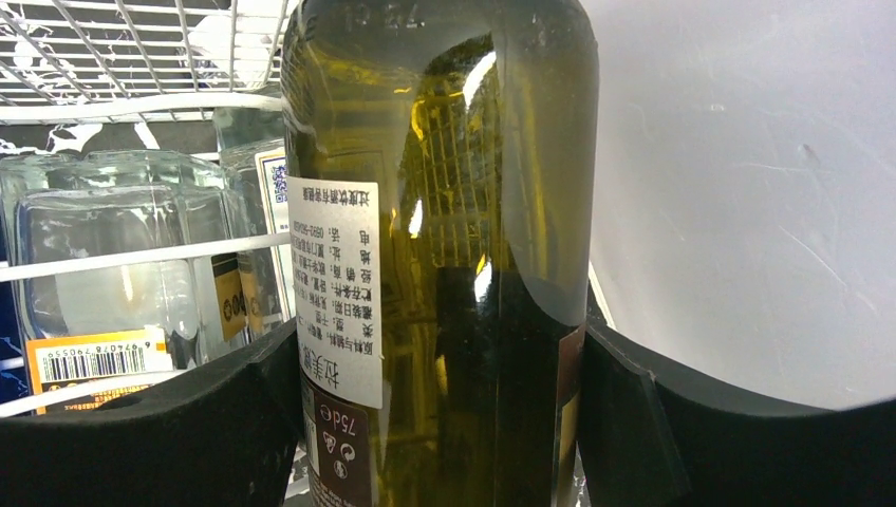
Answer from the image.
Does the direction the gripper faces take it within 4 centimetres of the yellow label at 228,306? No
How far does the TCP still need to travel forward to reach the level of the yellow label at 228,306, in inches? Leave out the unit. 0.9
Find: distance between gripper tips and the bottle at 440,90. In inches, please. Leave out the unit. 3.4
